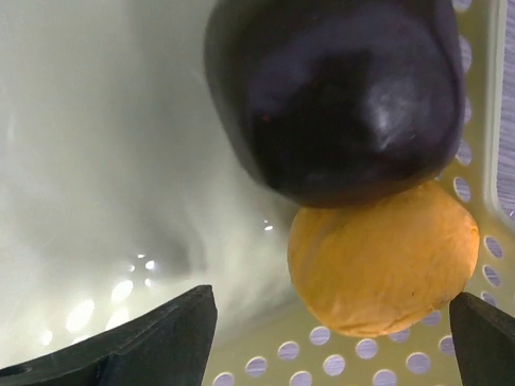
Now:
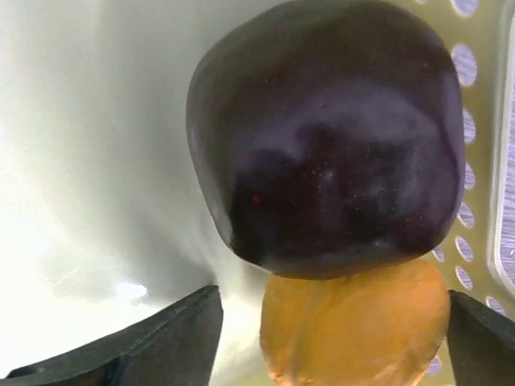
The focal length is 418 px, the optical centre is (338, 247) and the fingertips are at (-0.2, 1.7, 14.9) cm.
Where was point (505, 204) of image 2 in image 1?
[504, 160]
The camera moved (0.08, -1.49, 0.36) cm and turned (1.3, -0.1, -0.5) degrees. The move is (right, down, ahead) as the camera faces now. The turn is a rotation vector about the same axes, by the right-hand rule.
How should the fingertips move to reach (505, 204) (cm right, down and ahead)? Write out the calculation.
Same point in image 1: (504, 160)
Lens distortion: small
With the camera's turn undone = (504, 160) rotated by (-1.3, 0.1, 0.5) degrees = (505, 171)
Shift in y = 171 - 204 = -33 px
Pixels from centre = 171 - 247 = -76 px
Depth = (focal length × move down - pixels from centre × move ahead) / shift = (418 × (-1.49) - (-76) × 0.36) / (-33) = (-622.82 - (-27.36)) / (-33) = -595.46 / (-33) = 18.0 cm
Right of the camera = (x - centre x) × depth / focal length = (505 - 338) × 18.0 / 418 = 7.2 cm
Down from the camera = (y - centre y) × depth / focal length = (204 - 247) × 18.0 / 418 = -1.9 cm
From the fingertips = (right, down, depth) - fingertips = (7.2, -1.9, 18.0) - (-0.2, 1.7, 14.9) = (7.4, -3.6, 3.1) cm
If I closed now, would that point be between the fingertips? no
